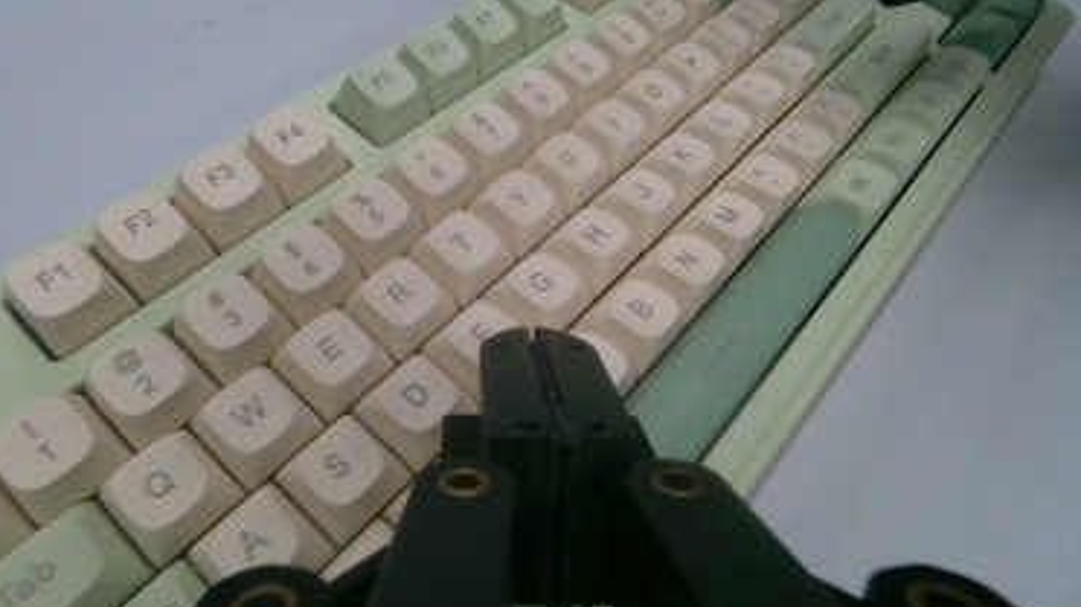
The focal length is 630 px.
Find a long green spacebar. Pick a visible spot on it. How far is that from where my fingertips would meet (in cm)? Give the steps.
Where the fingertips would meet: at (522, 382), depth ≈ 11.2 cm
Long green spacebar: at (698, 384), depth ≈ 12.6 cm
Ahead = object depth - fingertip depth = 12.6 - 11.2 = 1.4 cm
Right of the fingertips ≈ 3.7 cm
Down from the fingertips ≈ 0.1 cm
Total distance = √(ahead² + right² + down²) = √(1.4² + 3.7² + 0.1²) = 4.0 cm
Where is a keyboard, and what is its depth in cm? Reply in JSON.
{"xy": [655, 175], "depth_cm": 15.4}
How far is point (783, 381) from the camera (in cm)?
13.2
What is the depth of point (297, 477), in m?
0.110
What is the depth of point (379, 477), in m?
0.111
